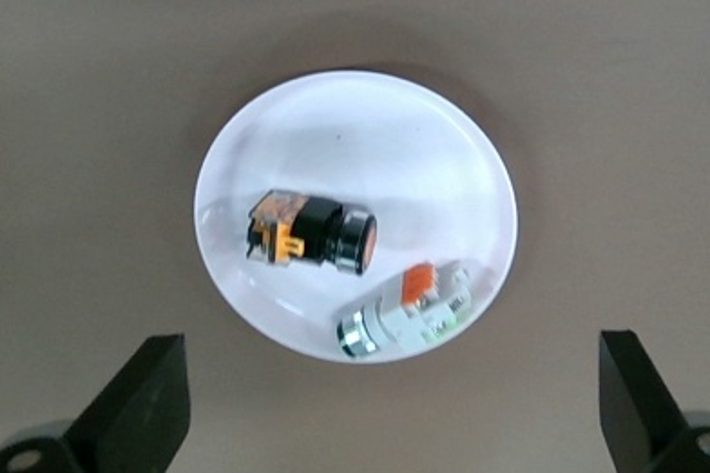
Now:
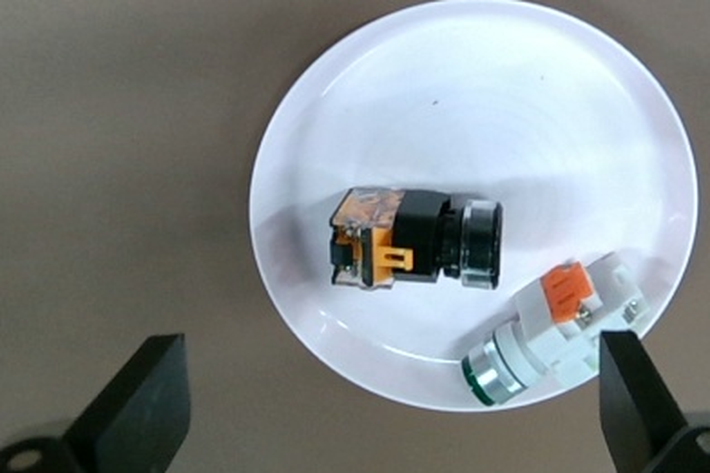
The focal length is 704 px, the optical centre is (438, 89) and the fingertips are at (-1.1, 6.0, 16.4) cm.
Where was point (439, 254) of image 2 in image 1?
[323, 247]
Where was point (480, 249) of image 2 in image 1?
[351, 247]
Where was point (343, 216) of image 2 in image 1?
[259, 211]
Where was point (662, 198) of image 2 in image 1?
[496, 226]
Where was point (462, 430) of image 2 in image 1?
[336, 374]
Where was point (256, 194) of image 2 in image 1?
[200, 187]
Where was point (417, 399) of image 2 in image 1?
[304, 347]
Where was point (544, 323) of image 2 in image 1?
[395, 304]
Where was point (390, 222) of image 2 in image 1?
[291, 220]
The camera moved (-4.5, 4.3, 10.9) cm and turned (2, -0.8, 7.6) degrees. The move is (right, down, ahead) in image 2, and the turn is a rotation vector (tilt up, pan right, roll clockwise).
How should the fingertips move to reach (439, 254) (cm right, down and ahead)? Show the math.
Same point in image 1: (323, 247)
Lens distortion: small
With the camera's turn undone = (323, 247) rotated by (-2, 0.8, -7.6) degrees = (356, 286)
Parallax in x = 356 - 439 = -83 px
Pixels from centre = 356 - 438 = -82 px
Depth = (focal length * move right - pixels from centre * move ahead) / parallax = (704 * (-4.5) - (-82) * 10.9) / (-83) = (-3168 - (-893.8)) / (-83) = -2274.2 / (-83) = 27.4 cm
Right of the camera = (x - centre x) * depth / focal length = (439 - 438) * 27.4 / 704 = 0.0 cm
Down from the camera = (y - centre y) * depth / focal length = (254 - 89) * 27.4 / 704 = 6.4 cm
Offset = (right, down, depth) - fingertips = (0.0, 6.4, 27.4) - (-1.1, 6.0, 16.4) = (1.1, 0.4, 11.0) cm
If I closed now, would that point be between the fingertips? no
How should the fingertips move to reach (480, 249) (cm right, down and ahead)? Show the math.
Same point in image 1: (351, 247)
Lens distortion: small
With the camera's turn undone = (351, 247) rotated by (-2, 0.8, -7.6) degrees = (384, 282)
Parallax in x = 384 - 480 = -96 px
Pixels from centre = 384 - 438 = -54 px
Depth = (focal length * move right - pixels from centre * move ahead) / parallax = (704 * (-4.5) - (-54) * 10.9) / (-96) = (-3168 - (-588.6)) / (-96) = -2579.4 / (-96) = 26.9 cm
Right of the camera = (x - centre x) * depth / focal length = (480 - 438) * 26.9 / 704 = 1.6 cm
Down from the camera = (y - centre y) * depth / focal length = (249 - 89) * 26.9 / 704 = 6.1 cm
Offset = (right, down, depth) - fingertips = (1.6, 6.1, 26.9) - (-1.1, 6.0, 16.4) = (2.7, 0.1, 10.5) cm
If I closed now, would that point be between the fingertips? no
